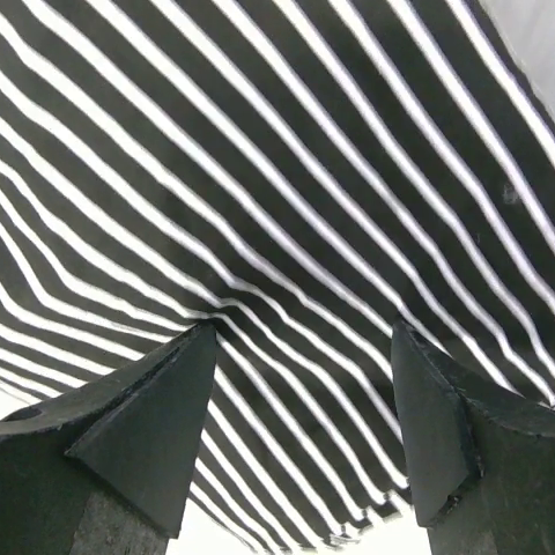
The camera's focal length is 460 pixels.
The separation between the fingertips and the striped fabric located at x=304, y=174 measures 5cm.
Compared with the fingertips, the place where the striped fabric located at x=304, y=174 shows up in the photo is higher.
